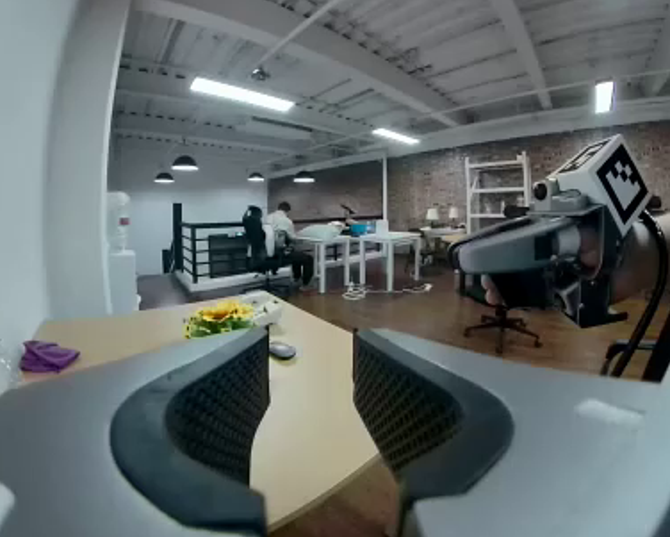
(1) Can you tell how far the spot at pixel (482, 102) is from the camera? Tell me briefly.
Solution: 3.35 m, roughly.
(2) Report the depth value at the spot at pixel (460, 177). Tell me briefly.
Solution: About 4.60 m from the camera.
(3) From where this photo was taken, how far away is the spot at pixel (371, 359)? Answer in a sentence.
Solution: I'd say 0.11 m.
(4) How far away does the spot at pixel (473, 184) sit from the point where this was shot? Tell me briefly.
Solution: Depth: 4.47 m.
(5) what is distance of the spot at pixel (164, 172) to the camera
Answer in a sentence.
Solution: It's roughly 4.62 m from the lens.
